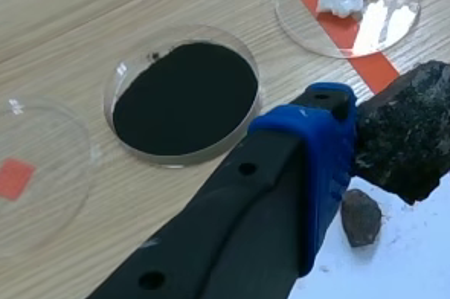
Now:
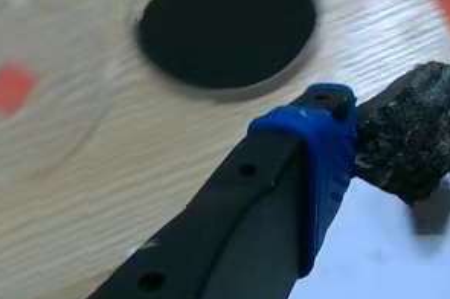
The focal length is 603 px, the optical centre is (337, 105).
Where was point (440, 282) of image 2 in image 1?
[376, 282]
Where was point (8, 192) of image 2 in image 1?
[19, 260]
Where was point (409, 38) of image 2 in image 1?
hidden
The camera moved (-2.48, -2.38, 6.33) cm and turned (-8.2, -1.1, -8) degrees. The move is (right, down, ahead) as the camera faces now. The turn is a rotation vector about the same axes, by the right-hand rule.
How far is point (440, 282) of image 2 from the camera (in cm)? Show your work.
Match in image 1: (376, 282)
Lens distortion: small
Corrected for the turn = (376, 282) rotated by (8.2, 1.1, 8) degrees = (368, 196)
Disparity in y = 196 - 282 = -86 px
Pixels from centre = 196 - 105 = 91 px
Depth = (focal length * move down - pixels from centre * move ahead) / disparity = (603 * (-2.38) - 91 * 6.33) / (-86) = (-1435.14 - 576.03) / (-86) = -2011.17 / (-86) = 23.4 cm
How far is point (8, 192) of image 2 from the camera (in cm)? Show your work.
Match in image 1: (19, 260)
Lens distortion: too large to triangulate
Estimated depth ~ 24.5 cm
